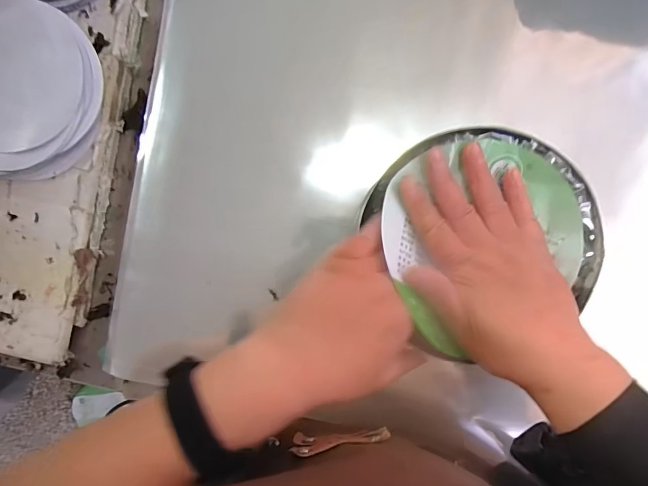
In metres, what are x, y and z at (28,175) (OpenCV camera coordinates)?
(-0.243, -0.054, 0.320)

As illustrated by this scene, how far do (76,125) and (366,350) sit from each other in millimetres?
288

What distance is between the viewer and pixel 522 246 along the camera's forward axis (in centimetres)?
26.8

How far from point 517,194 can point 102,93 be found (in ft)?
1.083

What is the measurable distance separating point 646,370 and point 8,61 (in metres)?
0.618

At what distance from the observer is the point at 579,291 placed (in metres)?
0.292

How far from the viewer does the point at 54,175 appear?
1.067ft

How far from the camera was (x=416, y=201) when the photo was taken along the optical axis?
0.273 metres

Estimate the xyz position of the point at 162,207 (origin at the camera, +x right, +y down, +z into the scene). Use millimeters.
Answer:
(-142, -30, 345)

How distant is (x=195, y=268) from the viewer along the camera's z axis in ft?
1.278

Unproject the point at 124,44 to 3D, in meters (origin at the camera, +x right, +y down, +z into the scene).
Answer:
(-0.166, -0.163, 0.337)

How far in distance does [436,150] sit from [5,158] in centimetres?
33.6

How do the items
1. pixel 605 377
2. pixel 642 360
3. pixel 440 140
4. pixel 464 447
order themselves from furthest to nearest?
1. pixel 642 360
2. pixel 464 447
3. pixel 440 140
4. pixel 605 377

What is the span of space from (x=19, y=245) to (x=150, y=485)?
24.8cm

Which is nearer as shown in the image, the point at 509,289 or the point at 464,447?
the point at 509,289

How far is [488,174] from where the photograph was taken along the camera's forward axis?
278 mm

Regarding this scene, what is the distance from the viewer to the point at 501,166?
0.288 metres

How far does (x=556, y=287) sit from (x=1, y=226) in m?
0.433

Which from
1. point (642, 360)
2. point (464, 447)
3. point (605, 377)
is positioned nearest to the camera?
point (605, 377)

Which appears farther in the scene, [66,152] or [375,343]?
[66,152]

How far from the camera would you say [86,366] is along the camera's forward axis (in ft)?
1.163

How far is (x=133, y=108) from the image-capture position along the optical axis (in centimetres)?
34.4

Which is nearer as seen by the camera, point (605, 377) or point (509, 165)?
point (605, 377)
